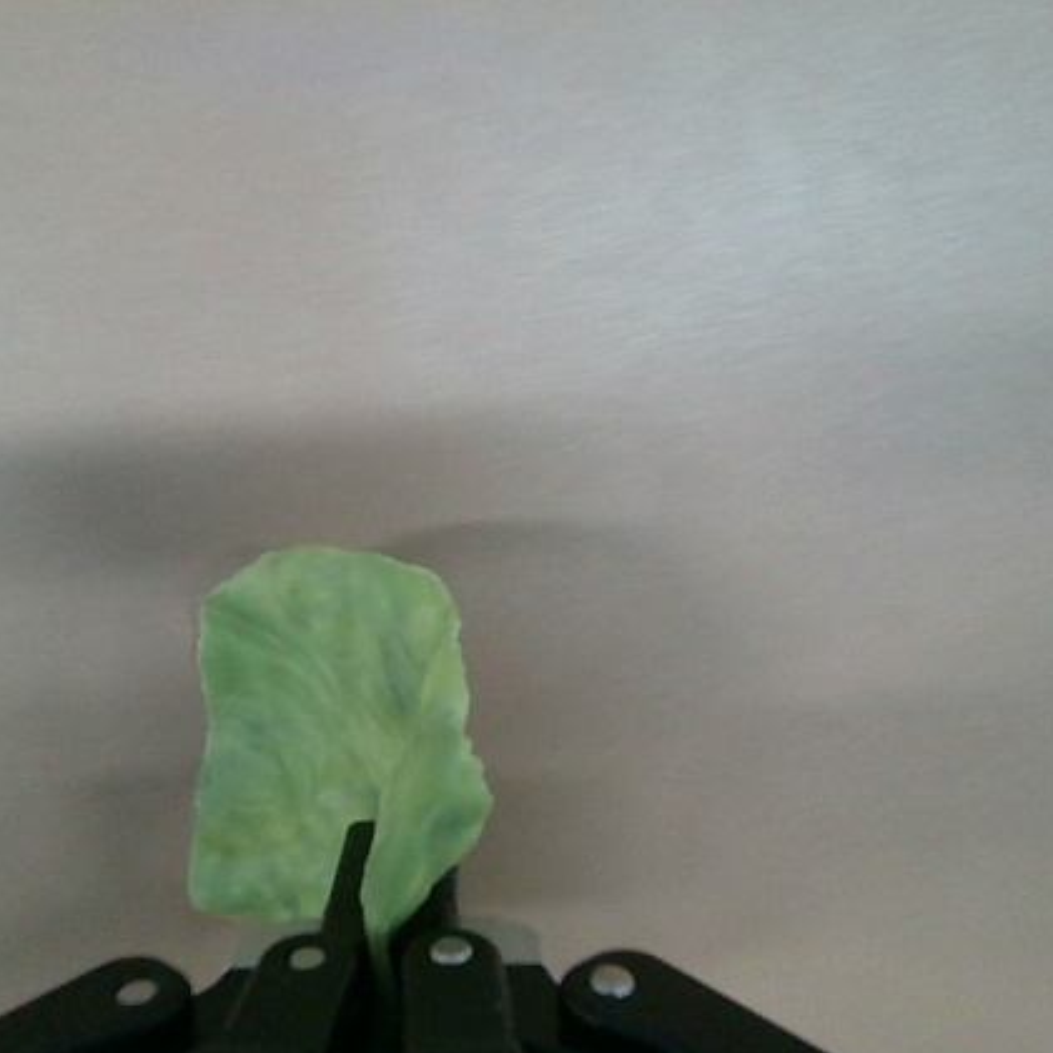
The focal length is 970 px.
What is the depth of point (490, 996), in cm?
10.7
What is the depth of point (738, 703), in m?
0.197
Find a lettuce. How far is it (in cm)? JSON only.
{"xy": [329, 653], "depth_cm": 14.5}
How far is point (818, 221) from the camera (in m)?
0.181
